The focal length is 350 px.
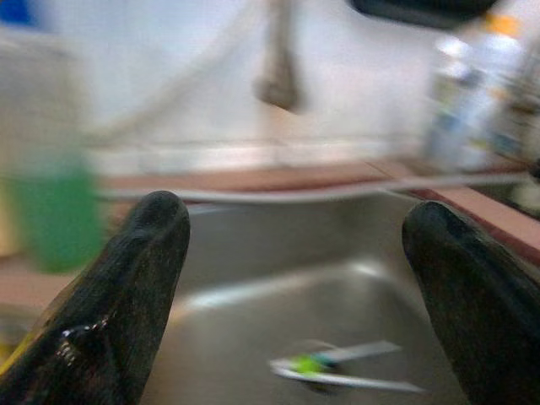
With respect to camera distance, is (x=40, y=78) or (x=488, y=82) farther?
(x=488, y=82)

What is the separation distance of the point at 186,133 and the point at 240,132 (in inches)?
2.96

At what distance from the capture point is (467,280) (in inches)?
2.78

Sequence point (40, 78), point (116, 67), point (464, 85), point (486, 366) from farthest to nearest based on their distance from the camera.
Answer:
point (464, 85)
point (116, 67)
point (40, 78)
point (486, 366)

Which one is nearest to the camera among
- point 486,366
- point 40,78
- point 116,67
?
point 486,366

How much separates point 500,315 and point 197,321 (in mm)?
417

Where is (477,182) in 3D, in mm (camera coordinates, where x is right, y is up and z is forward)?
(330, 28, 533)

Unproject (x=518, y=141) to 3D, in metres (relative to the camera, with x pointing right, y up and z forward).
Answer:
(0.479, 0.114, 0.643)

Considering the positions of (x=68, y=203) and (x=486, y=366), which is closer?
(x=486, y=366)

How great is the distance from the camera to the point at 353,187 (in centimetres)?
47.9

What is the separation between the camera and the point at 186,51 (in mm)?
404

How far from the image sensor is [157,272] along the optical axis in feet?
0.25

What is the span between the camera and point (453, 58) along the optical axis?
0.43 m

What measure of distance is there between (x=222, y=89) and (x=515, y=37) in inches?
17.87

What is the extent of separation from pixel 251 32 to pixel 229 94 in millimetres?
80

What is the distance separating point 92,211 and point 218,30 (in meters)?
0.27

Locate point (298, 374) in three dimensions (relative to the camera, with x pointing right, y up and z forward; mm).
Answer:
(33, -202, 390)

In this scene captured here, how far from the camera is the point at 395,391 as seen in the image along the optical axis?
38.2cm

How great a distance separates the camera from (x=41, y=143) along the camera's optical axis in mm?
225

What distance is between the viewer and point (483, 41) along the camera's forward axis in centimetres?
50.6

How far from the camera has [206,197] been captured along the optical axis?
41.2 cm

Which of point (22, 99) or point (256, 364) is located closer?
point (22, 99)
